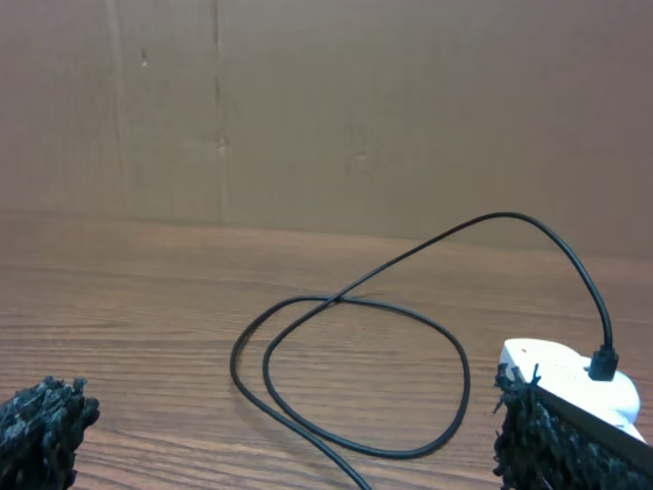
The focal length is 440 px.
Work out how far point (79, 248) is from the camera's viewpoint. (Unit: cm) No need to be exact.
56 centimeters.

Please determine how far apart point (327, 165) and point (123, 223) are. (Unit: cm) No need to be exact.
31 centimeters.

How far from the camera would you say point (59, 313) is (cm)? No need to be exact.
43 centimeters.

